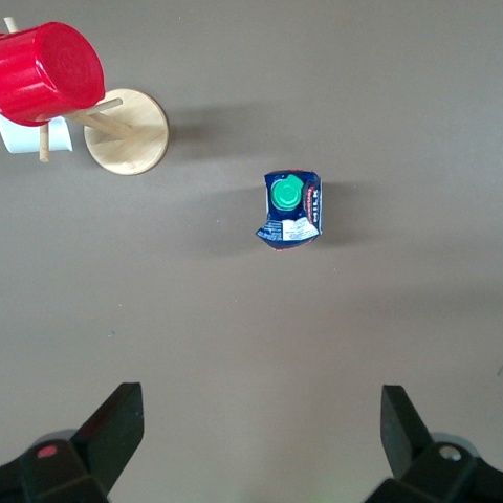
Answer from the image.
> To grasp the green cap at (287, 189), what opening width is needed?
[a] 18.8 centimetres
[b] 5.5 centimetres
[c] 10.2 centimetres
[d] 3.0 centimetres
d
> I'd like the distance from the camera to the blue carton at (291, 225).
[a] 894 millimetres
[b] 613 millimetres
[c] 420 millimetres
c
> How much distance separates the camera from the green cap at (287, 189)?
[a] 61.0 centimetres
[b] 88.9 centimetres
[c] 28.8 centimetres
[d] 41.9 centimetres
d
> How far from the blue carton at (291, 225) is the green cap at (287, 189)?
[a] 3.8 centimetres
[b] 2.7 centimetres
a
